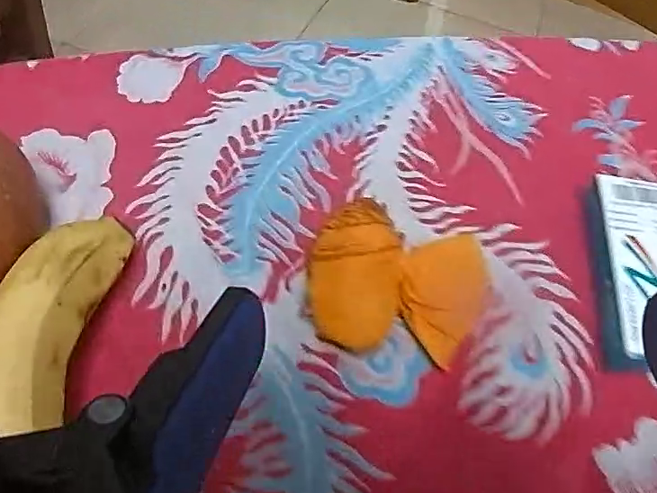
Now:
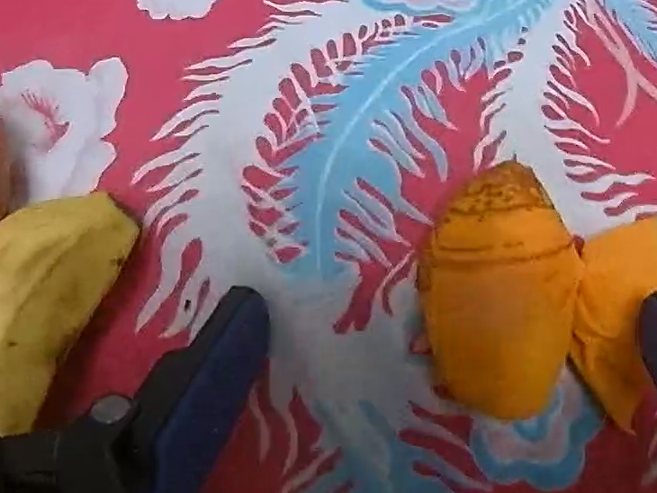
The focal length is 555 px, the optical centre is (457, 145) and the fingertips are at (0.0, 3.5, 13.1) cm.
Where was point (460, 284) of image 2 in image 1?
[324, 269]
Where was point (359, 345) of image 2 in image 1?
[271, 311]
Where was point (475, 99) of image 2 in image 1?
[350, 158]
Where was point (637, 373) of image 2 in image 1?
[451, 332]
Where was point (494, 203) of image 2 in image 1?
[348, 221]
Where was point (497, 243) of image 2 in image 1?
[347, 244]
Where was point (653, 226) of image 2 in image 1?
[469, 239]
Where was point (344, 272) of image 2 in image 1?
[262, 267]
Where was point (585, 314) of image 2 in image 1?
[409, 291]
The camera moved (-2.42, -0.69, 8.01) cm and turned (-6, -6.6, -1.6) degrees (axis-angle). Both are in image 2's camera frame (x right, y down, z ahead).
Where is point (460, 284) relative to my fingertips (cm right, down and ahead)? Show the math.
In image 1: (324, 269)
Lens distortion: small
With the camera's turn undone = (324, 269) rotated by (6, 6.6, 1.6) degrees = (389, 204)
Shift in y = 204 - 284 = -80 px
Pixels from centre = 204 - 145 = 59 px
Depth = (focal length * move down - pixels from centre * move ahead) / shift = (555 * (-0.69) - 59 * 8.01) / (-80) = (-382.95 - 472.59) / (-80) = -855.54 / (-80) = 10.7 cm
Right of the camera = (x - centre x) * depth / focal length = (460 - 457) * 10.7 / 555 = 0.1 cm
Down from the camera = (y - centre y) * depth / focal length = (284 - 145) * 10.7 / 555 = 2.7 cm
From the fingertips = (right, down, depth) - fingertips = (0.1, 2.7, 10.7) - (0.0, 3.5, 13.1) = (0.1, -0.8, -2.4) cm
Is that point where the fingertips would close? maybe
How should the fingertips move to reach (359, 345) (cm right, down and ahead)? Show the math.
In image 1: (271, 311)
Lens distortion: significant, but it mostly cancels in the depth
With the camera's turn undone = (271, 311) rotated by (6, 6.6, 1.6) degrees = (340, 241)
Shift in y = 241 - 345 = -104 px
Pixels from centre = 241 - 145 = 96 px
Depth = (focal length * move down - pixels from centre * move ahead) / shift = (555 * (-0.69) - 96 * 8.01) / (-104) = (-382.95 - 768.96) / (-104) = -1151.91 / (-104) = 11.1 cm
Right of the camera ~ -2.1 cm
Down from the camera ~ 4.2 cm
From the fingertips = (right, down, depth) - fingertips = (-2.1, 4.2, 11.1) - (0.0, 3.5, 13.1) = (-2.1, 0.7, -2.0) cm
Is that point where the fingertips would close? maybe
